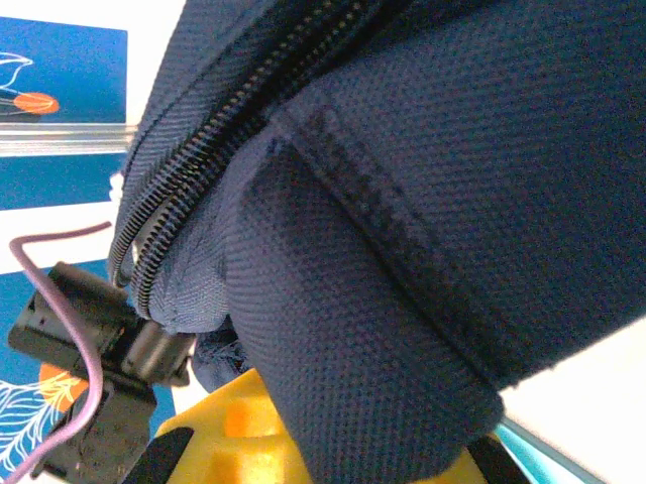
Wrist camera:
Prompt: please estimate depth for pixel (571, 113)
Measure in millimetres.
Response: 45mm

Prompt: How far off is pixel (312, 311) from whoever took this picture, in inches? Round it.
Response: 2in

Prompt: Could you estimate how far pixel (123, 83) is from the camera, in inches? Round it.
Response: 25in

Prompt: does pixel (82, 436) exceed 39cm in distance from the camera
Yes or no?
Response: no

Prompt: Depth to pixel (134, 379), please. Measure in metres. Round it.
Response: 0.30m

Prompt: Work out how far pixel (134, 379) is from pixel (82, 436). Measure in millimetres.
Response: 48mm

